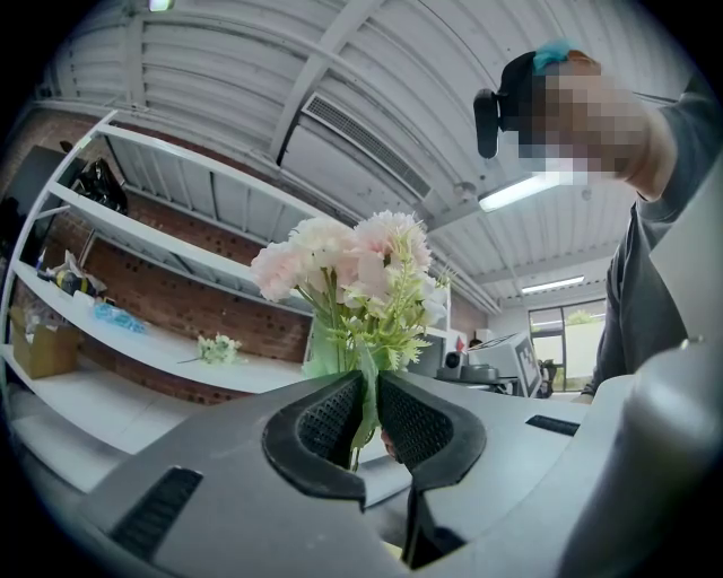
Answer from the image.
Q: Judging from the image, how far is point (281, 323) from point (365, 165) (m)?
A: 1.44
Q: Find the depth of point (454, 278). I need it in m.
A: 2.51
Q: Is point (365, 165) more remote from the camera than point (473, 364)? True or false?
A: true
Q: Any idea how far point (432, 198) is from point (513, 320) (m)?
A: 4.05
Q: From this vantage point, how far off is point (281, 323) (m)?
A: 1.20
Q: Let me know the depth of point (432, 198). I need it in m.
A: 1.73
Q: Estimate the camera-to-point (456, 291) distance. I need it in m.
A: 3.15
